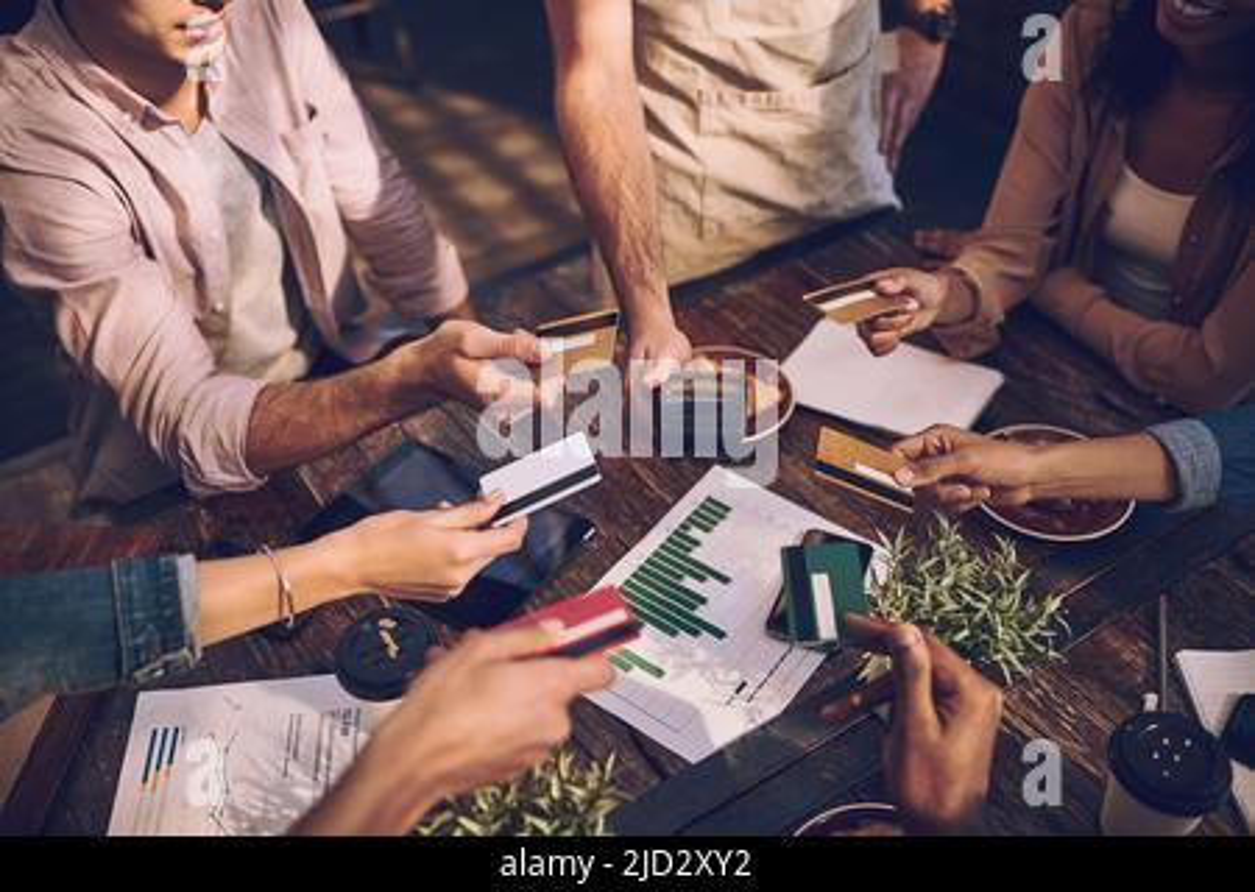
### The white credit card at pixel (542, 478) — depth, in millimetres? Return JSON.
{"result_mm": 1108}

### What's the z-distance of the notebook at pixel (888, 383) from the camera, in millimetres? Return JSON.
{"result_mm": 1288}

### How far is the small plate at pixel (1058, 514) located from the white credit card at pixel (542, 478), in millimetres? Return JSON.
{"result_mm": 400}

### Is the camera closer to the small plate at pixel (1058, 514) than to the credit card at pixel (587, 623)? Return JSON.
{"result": false}

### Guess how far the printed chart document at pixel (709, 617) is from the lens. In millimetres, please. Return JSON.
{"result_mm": 1117}

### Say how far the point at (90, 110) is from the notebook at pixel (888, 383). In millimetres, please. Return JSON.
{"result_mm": 693}

